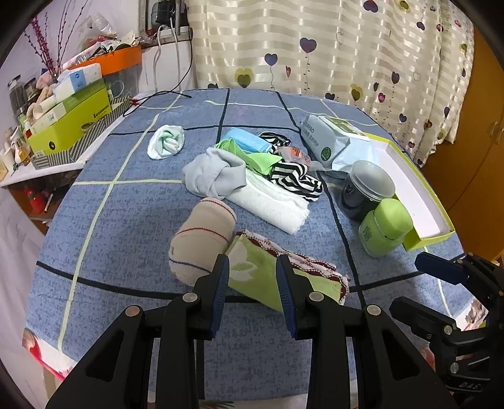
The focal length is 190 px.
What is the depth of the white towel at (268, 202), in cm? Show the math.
Real size ≈ 4.4 cm
Edges: (260, 218), (278, 186)
Size in the image = √((278 − 260)² + (218 − 186)²) = 37 px
Depth = focal length × real size / size in the image = 190 × 4.4 / 37 = 22.6 cm
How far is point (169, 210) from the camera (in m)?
0.226
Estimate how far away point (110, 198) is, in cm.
22.9
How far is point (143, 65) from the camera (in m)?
0.513
